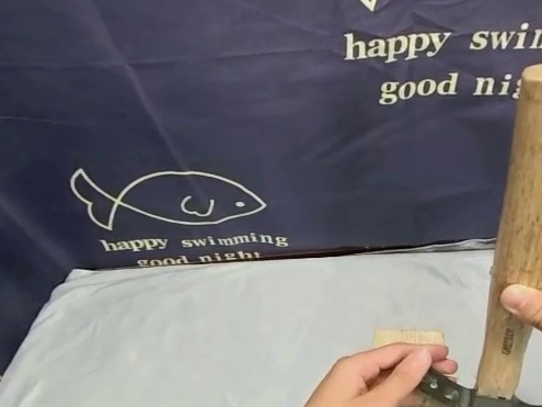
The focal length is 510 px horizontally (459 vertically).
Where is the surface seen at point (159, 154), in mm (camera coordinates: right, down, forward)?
(-115, -57, 592)

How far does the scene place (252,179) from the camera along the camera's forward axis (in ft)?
1.970

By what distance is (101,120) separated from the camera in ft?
1.878

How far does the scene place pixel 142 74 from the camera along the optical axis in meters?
0.515

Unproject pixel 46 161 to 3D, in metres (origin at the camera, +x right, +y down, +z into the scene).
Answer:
(-0.244, -0.050, 0.641)

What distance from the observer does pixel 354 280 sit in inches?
26.01

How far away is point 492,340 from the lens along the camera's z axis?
32.1 cm

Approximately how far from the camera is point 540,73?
208 mm

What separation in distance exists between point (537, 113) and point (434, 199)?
0.362 m

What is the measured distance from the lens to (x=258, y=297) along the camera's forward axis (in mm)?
679

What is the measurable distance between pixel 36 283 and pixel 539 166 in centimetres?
70.3

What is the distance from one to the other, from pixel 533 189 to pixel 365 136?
303 mm

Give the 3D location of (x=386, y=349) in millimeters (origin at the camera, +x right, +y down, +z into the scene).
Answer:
(91, 129, 389)

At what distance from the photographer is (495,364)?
33.3 cm

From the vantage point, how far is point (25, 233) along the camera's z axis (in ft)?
2.426
